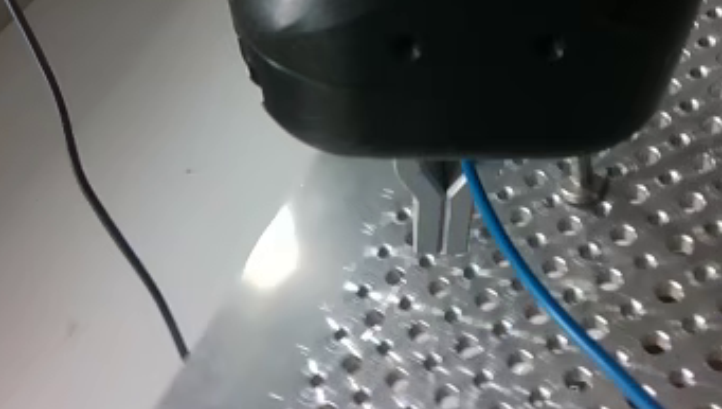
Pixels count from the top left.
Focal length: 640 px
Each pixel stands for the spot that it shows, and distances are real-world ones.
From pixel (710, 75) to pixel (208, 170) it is 130.5cm.
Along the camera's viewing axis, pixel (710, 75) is 27.0cm out.
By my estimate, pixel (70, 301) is 125.3cm from the camera.
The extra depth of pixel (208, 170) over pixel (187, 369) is 120.7cm.
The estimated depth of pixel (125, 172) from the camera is 157.3cm.
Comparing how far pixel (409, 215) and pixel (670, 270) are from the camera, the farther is pixel (409, 215).
